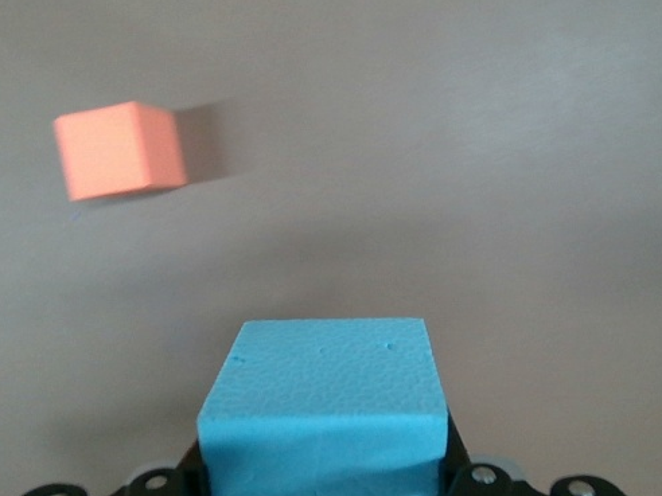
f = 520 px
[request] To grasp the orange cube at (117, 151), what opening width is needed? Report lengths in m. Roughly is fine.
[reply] ~0.06 metres
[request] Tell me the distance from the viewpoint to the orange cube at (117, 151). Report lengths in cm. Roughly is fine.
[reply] ~36 centimetres
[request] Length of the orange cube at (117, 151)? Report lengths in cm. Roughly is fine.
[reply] ~9 centimetres
